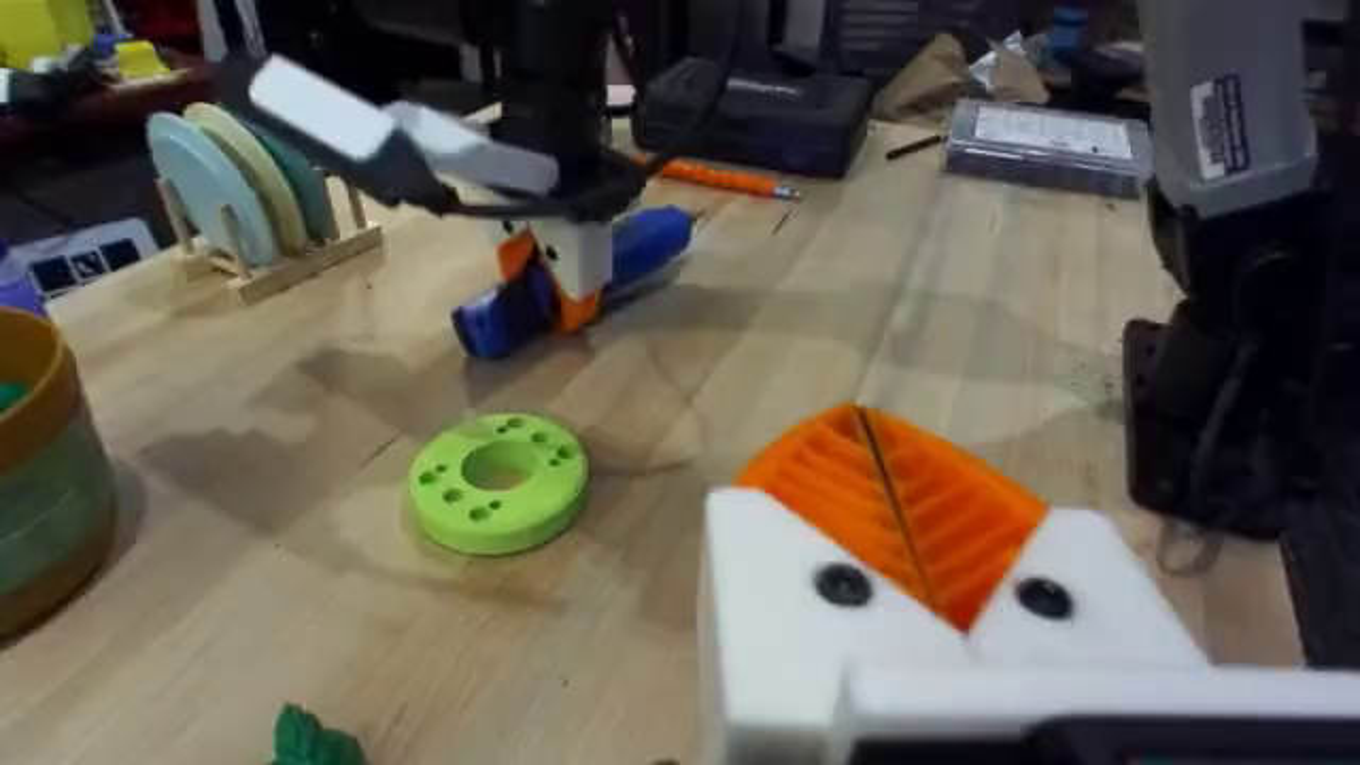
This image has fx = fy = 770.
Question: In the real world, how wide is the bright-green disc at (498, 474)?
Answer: About 86 mm, judging by the image.

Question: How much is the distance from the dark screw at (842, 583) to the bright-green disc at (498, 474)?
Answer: It comes to 316 mm.

